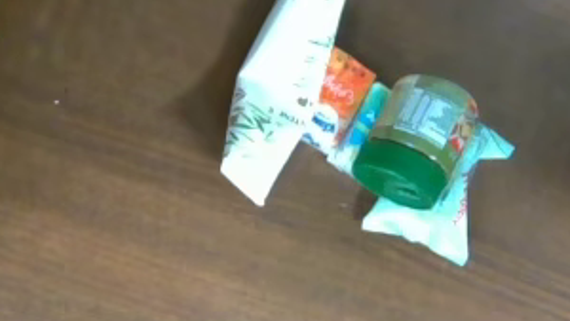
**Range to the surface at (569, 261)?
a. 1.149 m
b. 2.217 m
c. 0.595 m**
c

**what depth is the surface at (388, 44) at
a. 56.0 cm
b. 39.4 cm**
a

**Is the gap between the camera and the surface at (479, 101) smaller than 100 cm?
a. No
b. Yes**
b

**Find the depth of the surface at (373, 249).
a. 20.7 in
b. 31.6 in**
a

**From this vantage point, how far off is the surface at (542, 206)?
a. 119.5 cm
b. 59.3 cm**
b

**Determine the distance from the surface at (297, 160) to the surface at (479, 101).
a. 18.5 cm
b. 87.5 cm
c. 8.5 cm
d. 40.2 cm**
a

